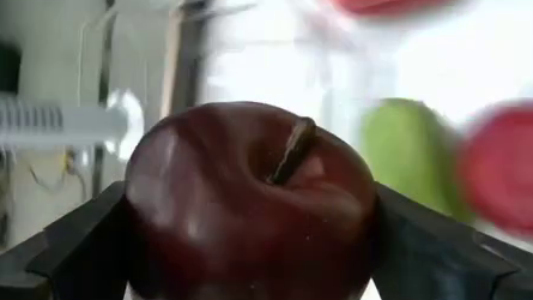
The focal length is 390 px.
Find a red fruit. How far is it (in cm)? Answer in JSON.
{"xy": [525, 160], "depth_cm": 17.4}
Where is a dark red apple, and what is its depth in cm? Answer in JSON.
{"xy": [250, 189], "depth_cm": 8.2}
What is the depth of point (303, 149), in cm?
9.5
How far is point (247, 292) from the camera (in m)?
0.078
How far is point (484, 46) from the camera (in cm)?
23.1
